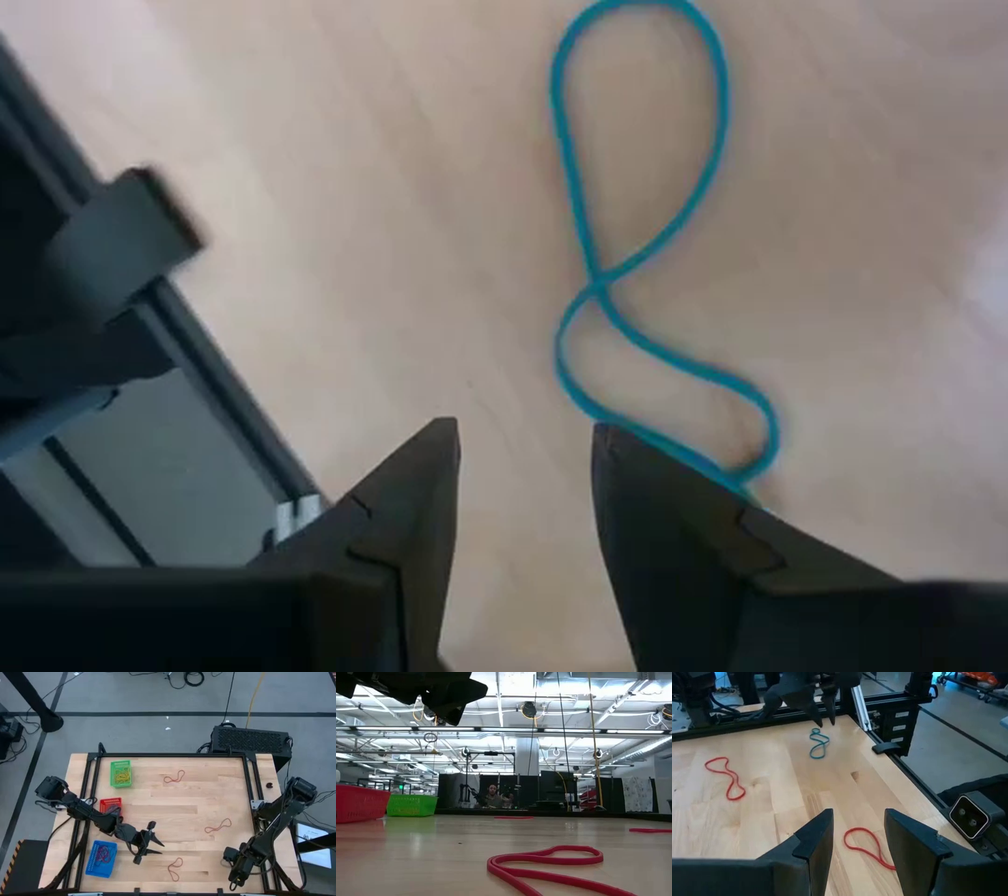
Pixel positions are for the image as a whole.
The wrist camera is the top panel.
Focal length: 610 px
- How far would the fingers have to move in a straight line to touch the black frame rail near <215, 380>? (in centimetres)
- I estimate 10.9 centimetres.
